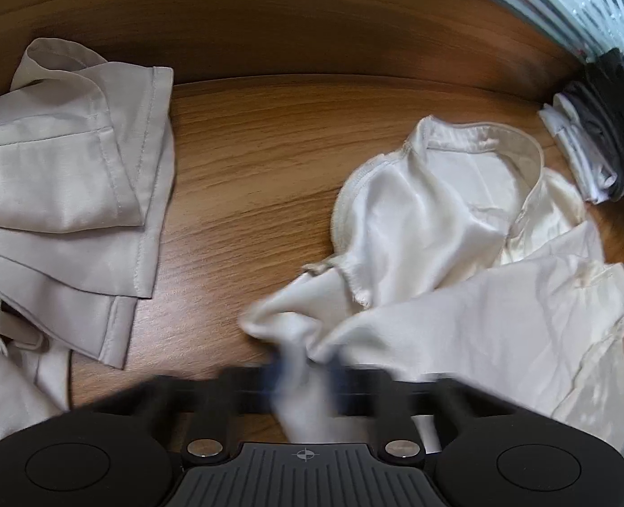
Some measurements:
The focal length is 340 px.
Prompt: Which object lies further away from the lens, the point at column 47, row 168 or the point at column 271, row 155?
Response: point at column 271, row 155

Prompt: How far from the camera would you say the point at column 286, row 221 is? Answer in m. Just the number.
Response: 0.203

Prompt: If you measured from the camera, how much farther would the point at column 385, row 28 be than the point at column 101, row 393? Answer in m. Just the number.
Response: 0.102

